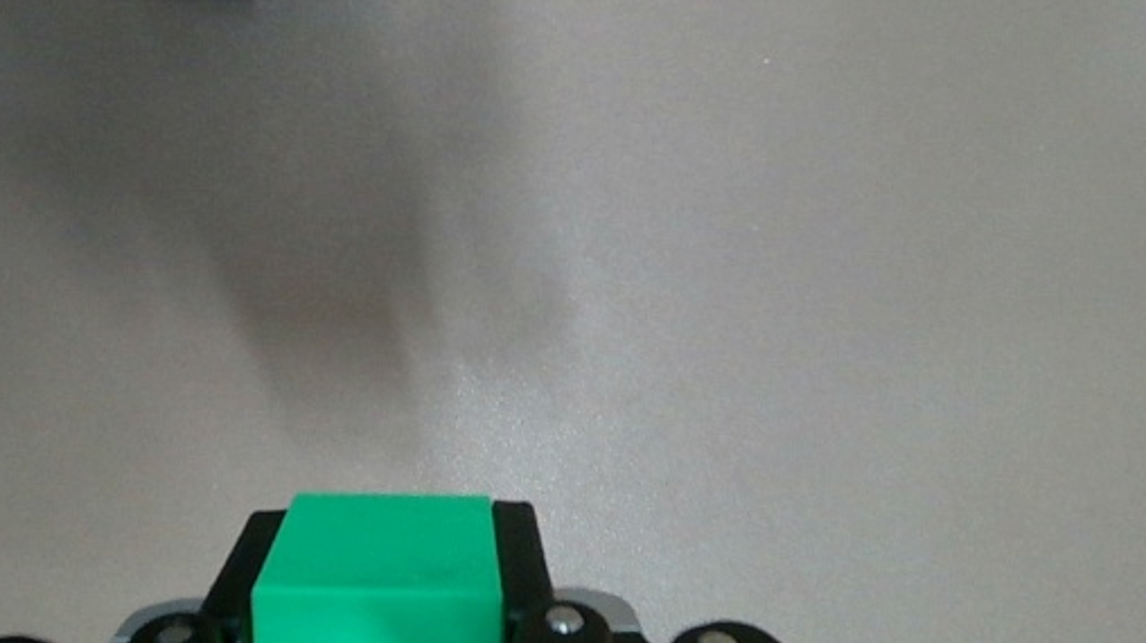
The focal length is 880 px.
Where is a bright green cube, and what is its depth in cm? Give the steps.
Location: (380, 589)
Endpoints: (253, 632), (501, 632)
Apparent span = 501 - 253 = 248 px
Actual span ≈ 3.3 cm
Distance = focal length * actual span / apparent span = 880 * 3.3 / 248 = 11.7 cm
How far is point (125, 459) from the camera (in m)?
0.233
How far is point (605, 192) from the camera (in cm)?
23.2
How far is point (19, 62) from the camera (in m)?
0.226
